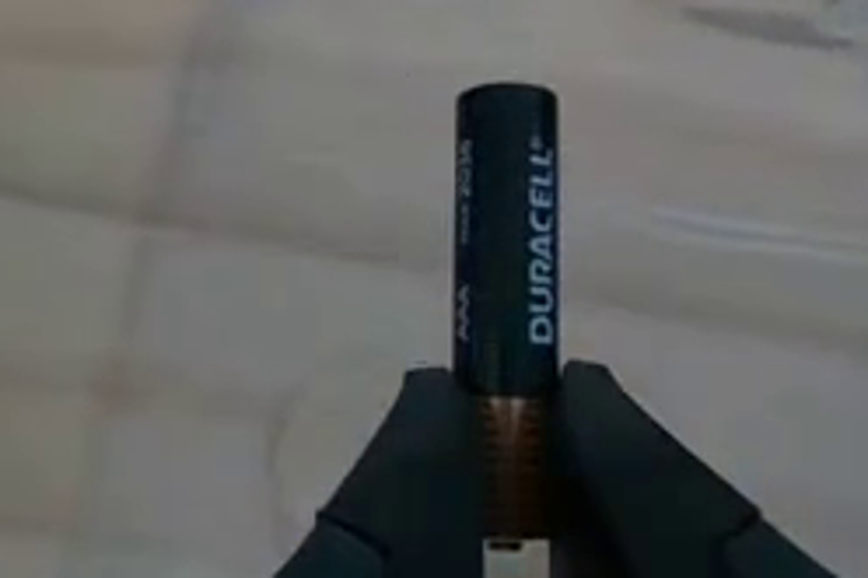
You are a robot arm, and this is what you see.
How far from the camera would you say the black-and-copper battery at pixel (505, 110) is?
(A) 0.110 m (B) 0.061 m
A
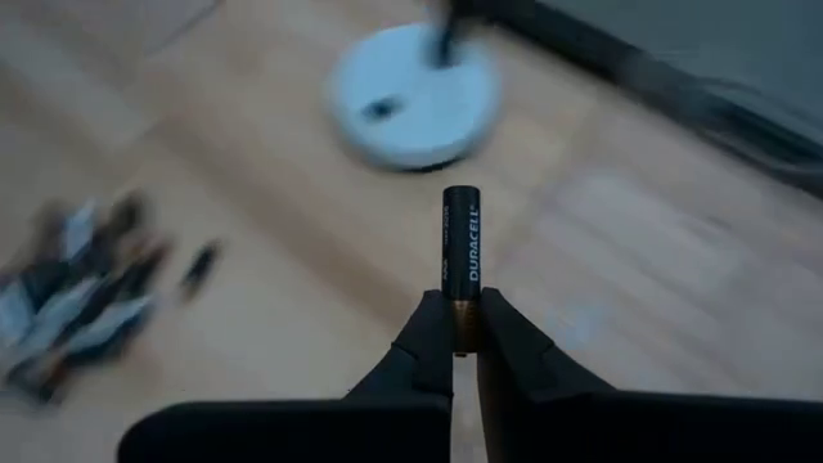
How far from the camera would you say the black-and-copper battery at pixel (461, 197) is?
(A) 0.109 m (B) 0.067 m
A
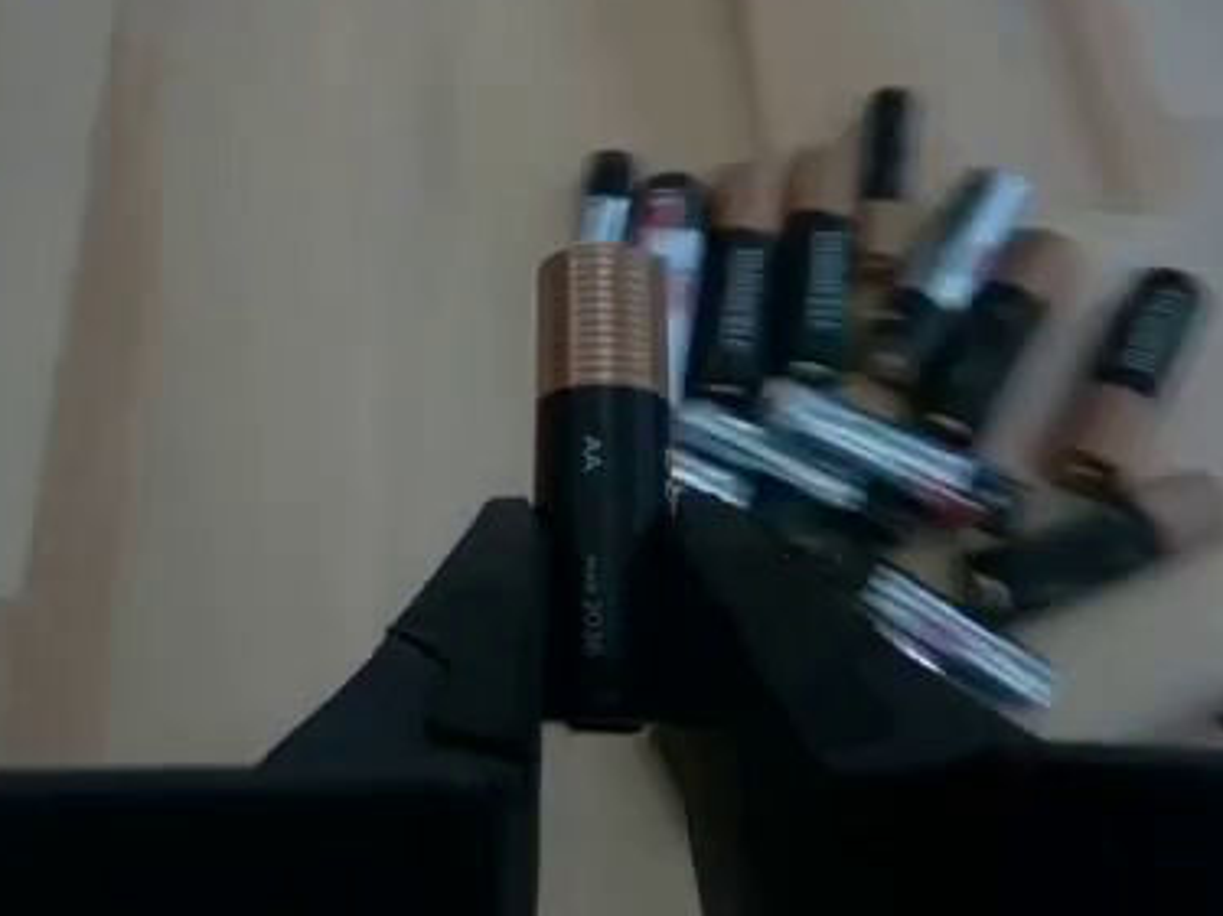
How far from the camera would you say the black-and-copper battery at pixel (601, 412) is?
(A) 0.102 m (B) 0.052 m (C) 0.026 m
A
